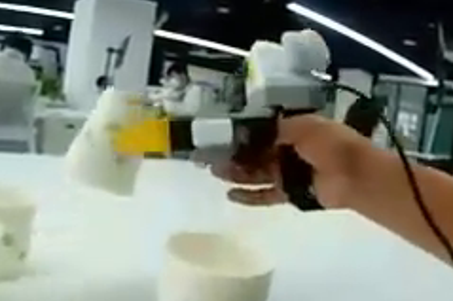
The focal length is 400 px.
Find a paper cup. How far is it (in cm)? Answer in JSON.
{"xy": [95, 165], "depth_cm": 34.5}
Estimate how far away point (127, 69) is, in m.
4.923
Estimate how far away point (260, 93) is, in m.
0.339
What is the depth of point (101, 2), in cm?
472.9
